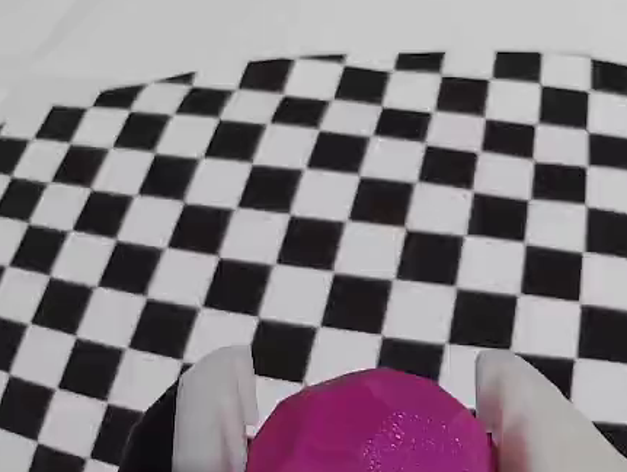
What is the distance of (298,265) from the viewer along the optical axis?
0.868 ft

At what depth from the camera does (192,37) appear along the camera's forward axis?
0.342 meters

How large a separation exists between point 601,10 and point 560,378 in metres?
0.185

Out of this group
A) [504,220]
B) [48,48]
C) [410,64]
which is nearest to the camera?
[504,220]

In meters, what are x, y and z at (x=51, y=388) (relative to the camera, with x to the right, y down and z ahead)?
(-0.088, 0.050, 0.246)

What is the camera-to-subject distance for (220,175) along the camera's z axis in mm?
291

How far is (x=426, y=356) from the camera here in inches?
9.42

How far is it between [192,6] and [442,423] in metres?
0.297

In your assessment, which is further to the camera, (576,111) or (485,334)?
(576,111)

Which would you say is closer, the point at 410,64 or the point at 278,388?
the point at 278,388

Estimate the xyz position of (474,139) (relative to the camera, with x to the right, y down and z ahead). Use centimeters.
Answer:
(5.9, -3.6, 29.0)

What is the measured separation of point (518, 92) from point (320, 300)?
4.69 inches

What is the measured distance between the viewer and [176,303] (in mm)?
261

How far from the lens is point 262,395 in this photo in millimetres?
237

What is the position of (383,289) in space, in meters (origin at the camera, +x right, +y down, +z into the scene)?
(0.022, 0.017, 0.255)

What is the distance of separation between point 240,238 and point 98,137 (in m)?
0.084

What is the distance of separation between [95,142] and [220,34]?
0.250 ft

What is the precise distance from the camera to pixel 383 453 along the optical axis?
0.311ft

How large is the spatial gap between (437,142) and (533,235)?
5.3cm

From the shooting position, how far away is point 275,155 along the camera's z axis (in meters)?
0.294

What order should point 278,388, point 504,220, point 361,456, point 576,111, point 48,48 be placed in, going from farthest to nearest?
point 48,48
point 576,111
point 504,220
point 278,388
point 361,456

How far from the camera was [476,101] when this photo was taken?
30.2cm
